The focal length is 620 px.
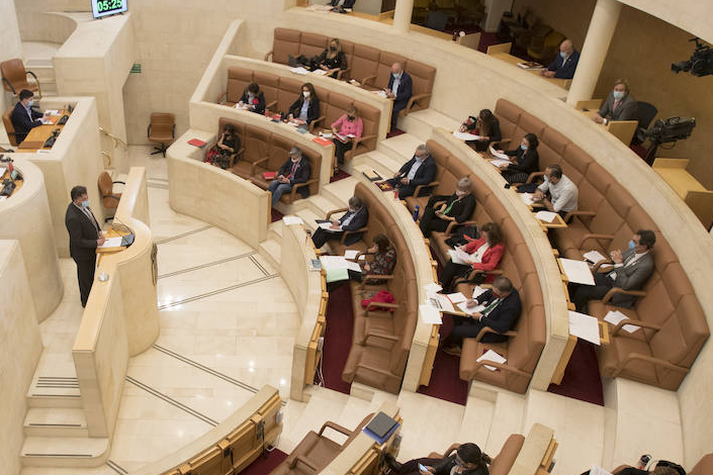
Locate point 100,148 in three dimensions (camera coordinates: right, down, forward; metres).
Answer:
(-4.53, -1.58, 10.44)

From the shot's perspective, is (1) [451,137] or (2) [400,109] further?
(2) [400,109]

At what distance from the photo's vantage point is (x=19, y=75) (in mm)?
10158

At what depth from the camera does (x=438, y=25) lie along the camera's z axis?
12391mm

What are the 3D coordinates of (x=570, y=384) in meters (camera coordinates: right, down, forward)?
(2.04, 1.45, 6.41)

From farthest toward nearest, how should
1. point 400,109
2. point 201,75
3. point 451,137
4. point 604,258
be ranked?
point 201,75, point 400,109, point 451,137, point 604,258

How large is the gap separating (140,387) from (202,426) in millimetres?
1051

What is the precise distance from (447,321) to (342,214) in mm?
2859

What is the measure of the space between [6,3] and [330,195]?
675 cm

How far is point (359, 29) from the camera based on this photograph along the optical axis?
12456 mm

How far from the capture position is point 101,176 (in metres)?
9.69

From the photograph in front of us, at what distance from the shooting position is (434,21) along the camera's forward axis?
12.4 meters

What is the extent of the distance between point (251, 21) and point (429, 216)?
7.41 metres

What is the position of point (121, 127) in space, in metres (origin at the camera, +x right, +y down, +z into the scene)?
(-4.71, -2.19, 11.89)

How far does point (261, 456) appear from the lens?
5.85m

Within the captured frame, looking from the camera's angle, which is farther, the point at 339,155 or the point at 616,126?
the point at 339,155

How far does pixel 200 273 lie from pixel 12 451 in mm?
4187

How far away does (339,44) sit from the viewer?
1232 cm

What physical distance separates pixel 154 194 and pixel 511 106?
22.1 feet

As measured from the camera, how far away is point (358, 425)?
593cm

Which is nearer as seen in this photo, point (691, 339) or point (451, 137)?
point (691, 339)

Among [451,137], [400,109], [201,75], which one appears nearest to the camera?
[451,137]

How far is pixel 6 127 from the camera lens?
8930 millimetres
